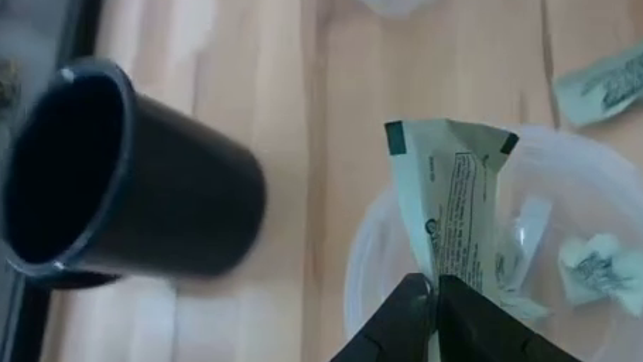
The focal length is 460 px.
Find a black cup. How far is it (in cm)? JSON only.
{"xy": [134, 195], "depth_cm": 18.7}
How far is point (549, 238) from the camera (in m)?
0.186
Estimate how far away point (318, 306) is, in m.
0.230
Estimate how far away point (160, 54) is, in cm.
34.0
